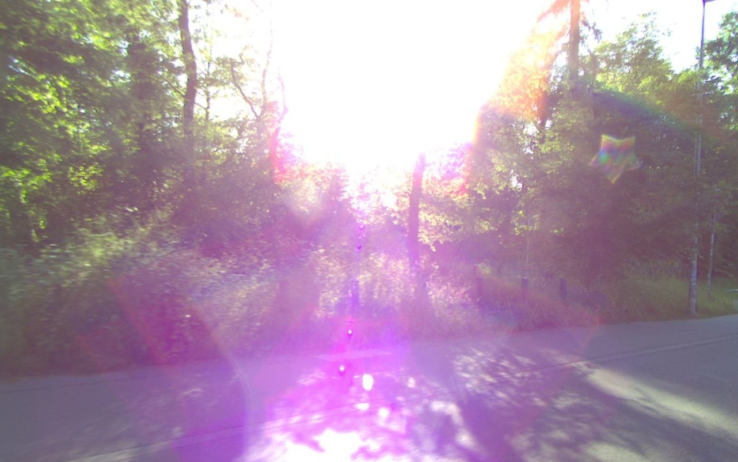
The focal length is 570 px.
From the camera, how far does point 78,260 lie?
23.4 ft

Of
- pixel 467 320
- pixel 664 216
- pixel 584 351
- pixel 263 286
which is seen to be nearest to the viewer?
pixel 263 286

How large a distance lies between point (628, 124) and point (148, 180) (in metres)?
11.9

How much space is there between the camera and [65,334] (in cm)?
647

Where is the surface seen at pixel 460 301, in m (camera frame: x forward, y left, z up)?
(11.54, -1.84, -1.37)

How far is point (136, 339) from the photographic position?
6.92 m

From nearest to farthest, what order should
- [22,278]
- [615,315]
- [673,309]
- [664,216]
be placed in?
[22,278], [615,315], [664,216], [673,309]

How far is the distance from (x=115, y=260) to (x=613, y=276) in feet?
41.5

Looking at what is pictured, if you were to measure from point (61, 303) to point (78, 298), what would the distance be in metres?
0.32

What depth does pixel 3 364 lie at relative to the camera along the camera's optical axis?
6.06 m

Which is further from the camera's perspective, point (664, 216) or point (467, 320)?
point (664, 216)

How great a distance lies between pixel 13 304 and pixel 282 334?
3.40 meters

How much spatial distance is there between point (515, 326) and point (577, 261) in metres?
5.59

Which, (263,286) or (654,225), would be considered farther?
(654,225)

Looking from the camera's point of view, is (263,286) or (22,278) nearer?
(22,278)

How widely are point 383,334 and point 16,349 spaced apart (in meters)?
5.09

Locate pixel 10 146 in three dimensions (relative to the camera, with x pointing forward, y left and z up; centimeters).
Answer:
(1137, 719, 164)

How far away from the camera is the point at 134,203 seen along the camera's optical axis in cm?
1691

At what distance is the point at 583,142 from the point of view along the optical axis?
50.3ft

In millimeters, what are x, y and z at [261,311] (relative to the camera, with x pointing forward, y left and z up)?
(8361, 1592, -1153)

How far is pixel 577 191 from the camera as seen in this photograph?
16.3 m

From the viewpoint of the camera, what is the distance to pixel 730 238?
125ft

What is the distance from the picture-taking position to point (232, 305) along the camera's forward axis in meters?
8.11
